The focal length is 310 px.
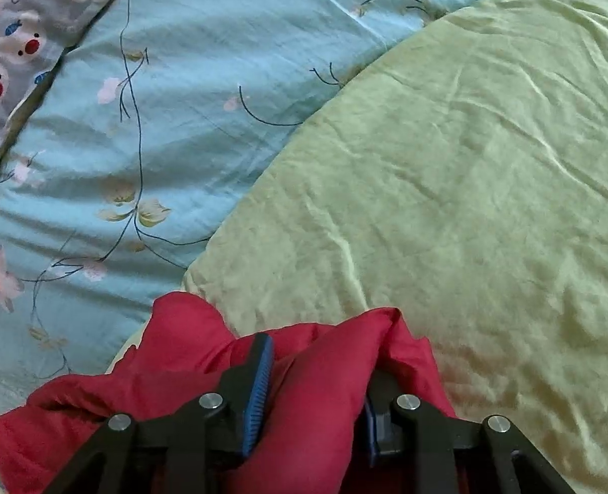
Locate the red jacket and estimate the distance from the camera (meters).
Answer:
(317,371), 0.086 meters

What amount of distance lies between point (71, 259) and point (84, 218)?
5.8cm

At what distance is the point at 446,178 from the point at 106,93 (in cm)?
31.2

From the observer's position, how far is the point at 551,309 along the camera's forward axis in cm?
9.5

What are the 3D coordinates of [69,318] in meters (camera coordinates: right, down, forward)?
(-0.313, 0.090, 0.322)

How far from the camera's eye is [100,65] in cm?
23.1

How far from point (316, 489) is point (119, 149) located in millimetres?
313

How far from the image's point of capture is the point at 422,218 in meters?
0.166

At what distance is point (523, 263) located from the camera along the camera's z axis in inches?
4.45

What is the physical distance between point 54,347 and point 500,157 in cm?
54.9

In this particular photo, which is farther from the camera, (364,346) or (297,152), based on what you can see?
(297,152)

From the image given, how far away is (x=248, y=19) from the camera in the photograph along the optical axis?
23.2 cm

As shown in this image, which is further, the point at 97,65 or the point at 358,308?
the point at 97,65

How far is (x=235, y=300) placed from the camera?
0.829 ft

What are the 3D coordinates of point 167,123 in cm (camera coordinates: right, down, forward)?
(-12.8, -11.8, 25.8)

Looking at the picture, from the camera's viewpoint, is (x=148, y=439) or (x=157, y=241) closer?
(x=148, y=439)

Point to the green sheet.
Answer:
(503, 220)

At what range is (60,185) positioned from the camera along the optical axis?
25.5 cm

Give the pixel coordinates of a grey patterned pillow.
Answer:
(11,35)

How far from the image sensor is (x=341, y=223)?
21.0 cm
